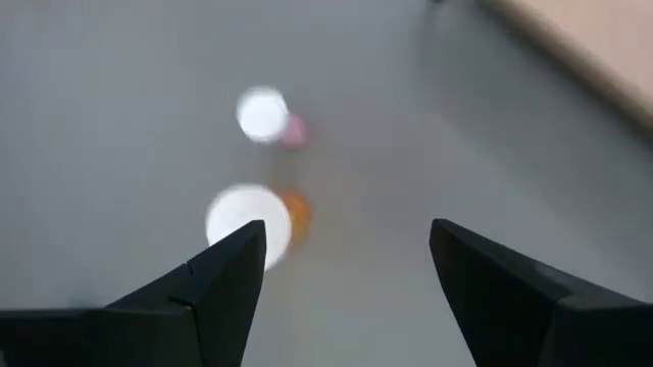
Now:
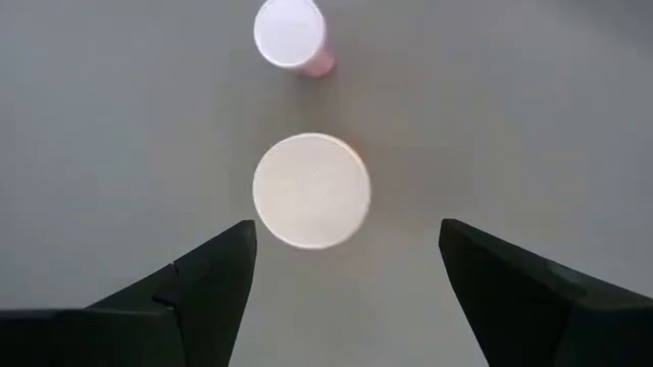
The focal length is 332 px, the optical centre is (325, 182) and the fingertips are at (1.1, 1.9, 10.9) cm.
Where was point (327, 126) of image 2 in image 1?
[284, 183]
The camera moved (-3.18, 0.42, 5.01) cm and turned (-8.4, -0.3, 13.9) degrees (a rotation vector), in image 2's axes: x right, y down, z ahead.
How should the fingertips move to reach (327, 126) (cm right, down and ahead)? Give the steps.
Match in image 1: (284, 183)
Lens distortion: small
With the camera's turn undone = (284, 183) rotated by (8.4, 0.3, -13.9) degrees = (281, 144)
Shift in x = 281 - 327 = -46 px
Pixels from centre = 281 - 325 = -44 px
Depth = (focal length * move right - pixels from centre * move ahead) / shift = (332 * (-3.18) - (-44) * 5.01) / (-46) = (-1055.76 - (-220.44)) / (-46) = -835.32 / (-46) = 18.2 cm
Right of the camera = (x - centre x) * depth / focal length = (327 - 325) * 18.2 / 332 = 0.1 cm
Down from the camera = (y - centre y) * depth / focal length = (126 - 182) * 18.2 / 332 = -3.1 cm
Offset = (right, down, depth) - fingertips = (0.1, -3.1, 18.2) - (1.1, 1.9, 10.9) = (-1.0, -5.0, 7.3) cm
Is that point where the fingertips would close? no
